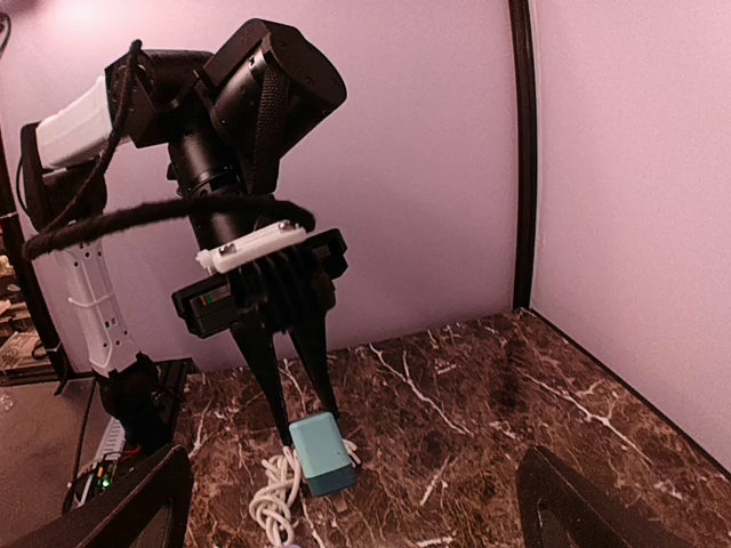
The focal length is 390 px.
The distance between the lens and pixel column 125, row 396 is 44.6 centimetres.
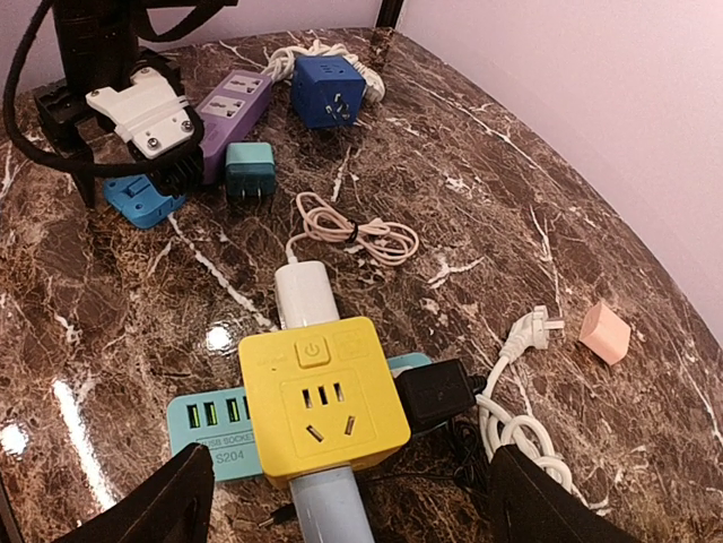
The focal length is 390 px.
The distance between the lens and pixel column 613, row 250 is 40.2 centimetres.
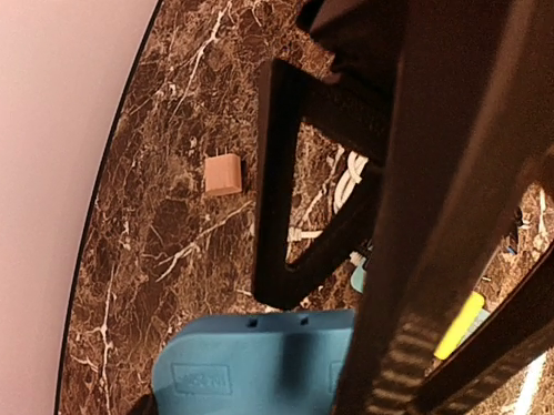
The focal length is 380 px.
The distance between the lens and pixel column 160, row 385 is 8.4 centimetres.
